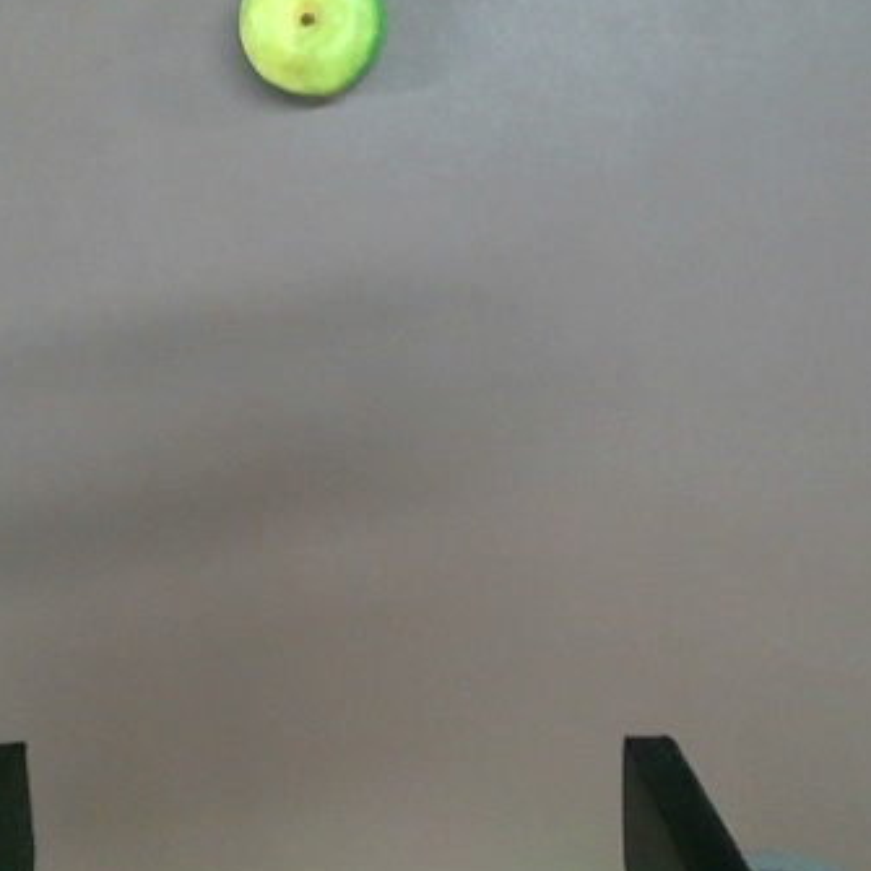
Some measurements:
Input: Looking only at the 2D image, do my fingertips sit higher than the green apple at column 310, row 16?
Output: No.
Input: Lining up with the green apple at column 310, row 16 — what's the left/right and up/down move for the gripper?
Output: Left: 0.028 metres, up: 0.210 metres.
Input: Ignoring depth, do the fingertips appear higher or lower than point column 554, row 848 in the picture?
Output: Higher.
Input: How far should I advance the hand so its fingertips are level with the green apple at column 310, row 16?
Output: ~0.381 metres.
